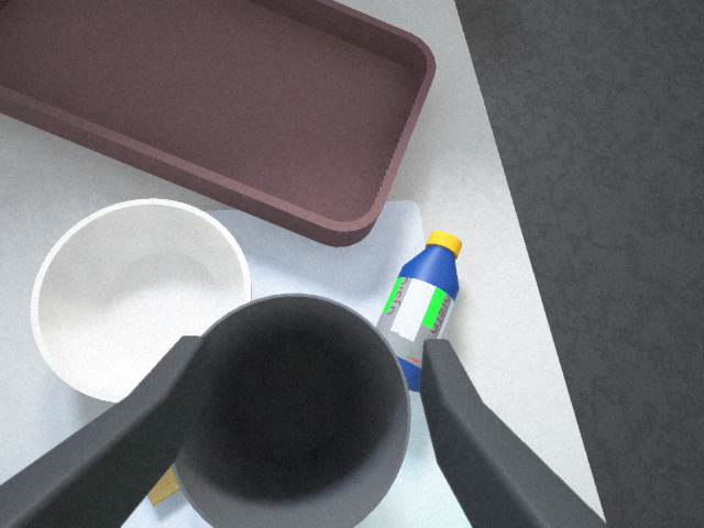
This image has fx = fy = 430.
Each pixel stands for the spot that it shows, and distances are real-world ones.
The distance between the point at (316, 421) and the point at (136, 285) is 7.4 in.
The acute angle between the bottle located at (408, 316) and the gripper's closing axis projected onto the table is 66 degrees.
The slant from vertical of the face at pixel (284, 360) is 90 degrees.
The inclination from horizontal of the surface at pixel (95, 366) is 56 degrees.
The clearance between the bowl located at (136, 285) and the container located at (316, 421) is 0.3 in.
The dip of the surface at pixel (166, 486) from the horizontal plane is 0 degrees.
